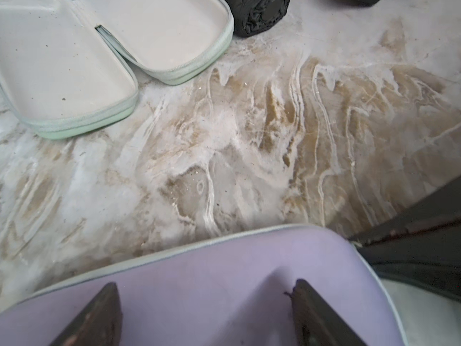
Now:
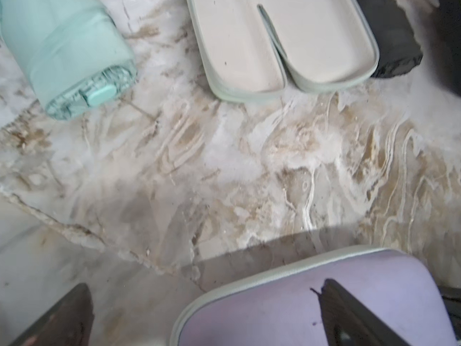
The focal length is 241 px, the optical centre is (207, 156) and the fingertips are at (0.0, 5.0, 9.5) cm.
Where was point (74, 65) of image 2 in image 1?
out of view
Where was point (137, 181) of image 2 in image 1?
out of view
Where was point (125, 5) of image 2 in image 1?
out of view
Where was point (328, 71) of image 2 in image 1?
[191, 52]
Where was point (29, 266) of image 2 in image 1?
out of view
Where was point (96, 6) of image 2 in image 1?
out of view
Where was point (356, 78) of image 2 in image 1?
[217, 42]
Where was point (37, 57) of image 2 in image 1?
out of view
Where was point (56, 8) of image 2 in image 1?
out of view
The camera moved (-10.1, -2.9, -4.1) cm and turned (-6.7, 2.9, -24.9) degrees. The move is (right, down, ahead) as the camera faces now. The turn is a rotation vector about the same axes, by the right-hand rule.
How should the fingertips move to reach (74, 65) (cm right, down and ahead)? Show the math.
In image 1: out of view, so can't triangulate
Depth ≈ 15.0 cm
Right of the camera ≈ -8.2 cm
Down from the camera ≈ -5.3 cm
From the fingertips = (right, down, depth) - fingertips = (-8.2, -5.3, 15.0) - (0.0, 5.0, 9.5) = (-8.2, -10.3, 5.5) cm
Between the fingers? no
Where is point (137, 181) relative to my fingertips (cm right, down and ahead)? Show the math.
In image 1: out of view, so can't triangulate
Depth ≈ 17.5 cm
Right of the camera = (x - centre x) * depth / focal length = (137 - 207) * 17.5 / 241 = -5.1 cm
Down from the camera = (y - centre y) * depth / focal length = (181 - 156) * 17.5 / 241 = 1.8 cm
From the fingertips = (right, down, depth) - fingertips = (-5.1, 1.8, 17.5) - (0.0, 5.0, 9.5) = (-5.1, -3.2, 8.0) cm
Between the fingers? no
